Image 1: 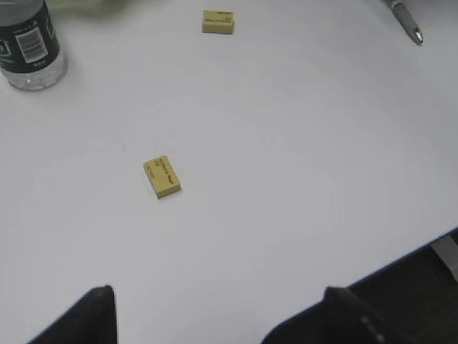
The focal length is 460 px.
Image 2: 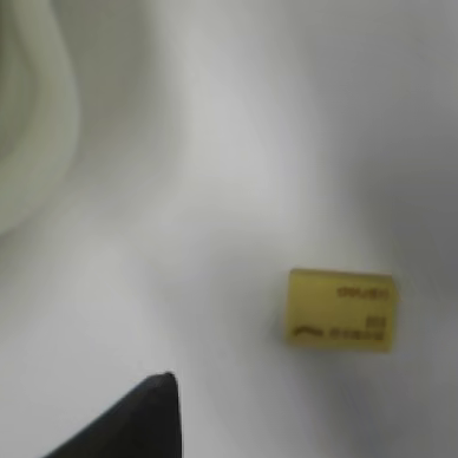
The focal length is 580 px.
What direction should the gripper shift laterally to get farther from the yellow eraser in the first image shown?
right
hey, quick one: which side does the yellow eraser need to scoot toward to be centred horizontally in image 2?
left
